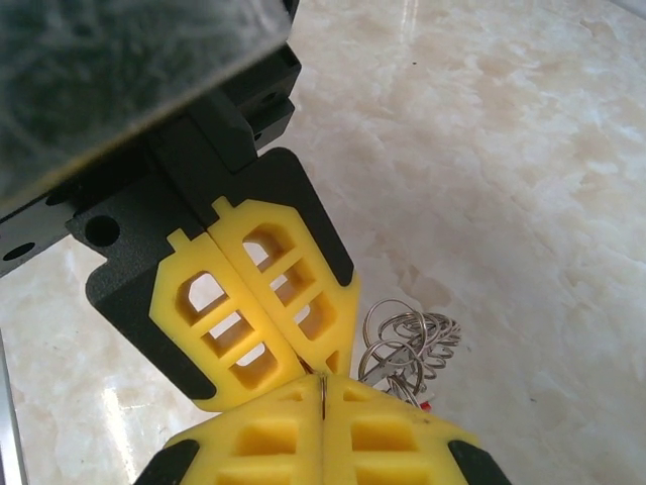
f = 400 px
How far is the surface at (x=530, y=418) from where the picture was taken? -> 244 mm
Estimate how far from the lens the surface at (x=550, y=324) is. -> 274 mm
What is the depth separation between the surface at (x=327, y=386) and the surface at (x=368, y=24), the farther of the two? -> 379 mm
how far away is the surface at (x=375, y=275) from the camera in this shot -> 297 mm
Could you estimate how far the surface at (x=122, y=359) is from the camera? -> 270 mm
